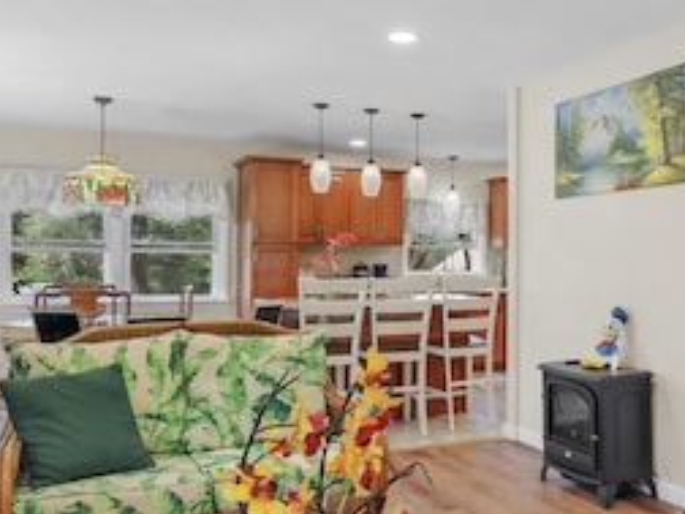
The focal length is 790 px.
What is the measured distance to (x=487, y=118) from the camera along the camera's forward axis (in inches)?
253

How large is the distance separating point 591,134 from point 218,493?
284 centimetres

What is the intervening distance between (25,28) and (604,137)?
3.05 metres

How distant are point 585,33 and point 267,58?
185cm

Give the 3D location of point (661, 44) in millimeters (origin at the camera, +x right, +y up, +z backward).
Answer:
(1617, 1071, -3773)

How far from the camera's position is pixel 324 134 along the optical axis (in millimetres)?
7347

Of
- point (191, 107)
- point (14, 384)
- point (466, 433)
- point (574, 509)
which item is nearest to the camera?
point (14, 384)

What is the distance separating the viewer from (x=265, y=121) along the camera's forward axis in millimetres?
6782

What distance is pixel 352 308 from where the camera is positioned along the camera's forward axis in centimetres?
527

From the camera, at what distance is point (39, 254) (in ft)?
24.5

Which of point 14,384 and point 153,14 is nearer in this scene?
point 14,384

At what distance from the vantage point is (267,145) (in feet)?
25.9

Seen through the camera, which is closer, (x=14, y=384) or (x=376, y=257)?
(x=14, y=384)

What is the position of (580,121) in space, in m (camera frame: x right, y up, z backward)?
(1.39, 0.79, -4.41)

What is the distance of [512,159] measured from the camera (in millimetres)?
5095

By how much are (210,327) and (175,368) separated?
247mm

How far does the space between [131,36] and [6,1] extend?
65 centimetres

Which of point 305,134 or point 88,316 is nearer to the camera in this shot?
point 88,316

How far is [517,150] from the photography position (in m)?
5.04

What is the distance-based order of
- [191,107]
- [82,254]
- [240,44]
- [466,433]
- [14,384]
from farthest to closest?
[82,254] > [191,107] > [466,433] > [240,44] > [14,384]

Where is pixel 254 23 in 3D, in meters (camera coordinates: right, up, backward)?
(-0.40, 1.16, -4.06)

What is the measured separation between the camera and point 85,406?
2.92 m

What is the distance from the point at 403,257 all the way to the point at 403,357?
126 inches
